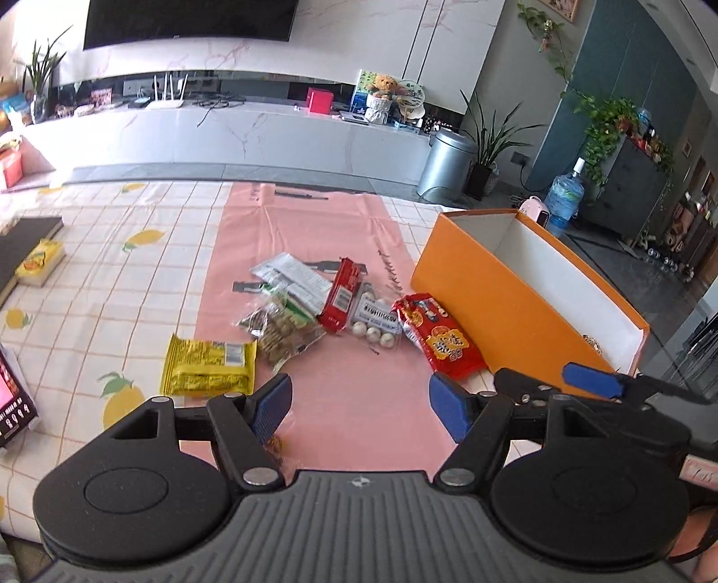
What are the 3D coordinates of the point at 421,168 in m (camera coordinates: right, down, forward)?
(0.366, -0.781, 1.870)

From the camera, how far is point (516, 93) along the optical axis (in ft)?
5.949

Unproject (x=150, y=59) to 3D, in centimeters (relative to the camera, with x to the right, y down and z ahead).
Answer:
(-116.4, -133.8, 122.0)

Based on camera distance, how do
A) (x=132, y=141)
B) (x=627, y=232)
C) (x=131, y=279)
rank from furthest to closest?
(x=627, y=232) > (x=132, y=141) > (x=131, y=279)

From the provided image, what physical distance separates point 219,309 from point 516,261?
47.7cm

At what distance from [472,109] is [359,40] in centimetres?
87.6

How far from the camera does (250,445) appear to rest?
0.072 metres

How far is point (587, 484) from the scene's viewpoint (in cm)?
4.8

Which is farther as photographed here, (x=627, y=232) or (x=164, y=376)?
(x=627, y=232)

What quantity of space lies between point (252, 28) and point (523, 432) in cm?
191.9

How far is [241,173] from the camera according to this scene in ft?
5.066

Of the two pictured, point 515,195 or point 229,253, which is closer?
point 229,253

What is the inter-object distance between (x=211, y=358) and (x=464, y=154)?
1.727m

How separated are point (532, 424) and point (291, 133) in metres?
1.791

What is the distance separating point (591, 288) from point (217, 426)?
0.538 m

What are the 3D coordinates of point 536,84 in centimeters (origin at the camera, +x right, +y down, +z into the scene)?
(125.7, -153.5, 177.0)

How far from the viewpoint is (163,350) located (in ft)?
0.950

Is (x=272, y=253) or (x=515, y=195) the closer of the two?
(x=272, y=253)

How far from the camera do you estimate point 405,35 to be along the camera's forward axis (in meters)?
1.475

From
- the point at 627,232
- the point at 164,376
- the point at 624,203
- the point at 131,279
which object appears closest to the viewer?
the point at 164,376

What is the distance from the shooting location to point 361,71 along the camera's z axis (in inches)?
63.23

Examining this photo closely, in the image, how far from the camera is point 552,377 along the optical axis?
309mm

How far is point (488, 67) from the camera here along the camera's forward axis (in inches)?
66.22
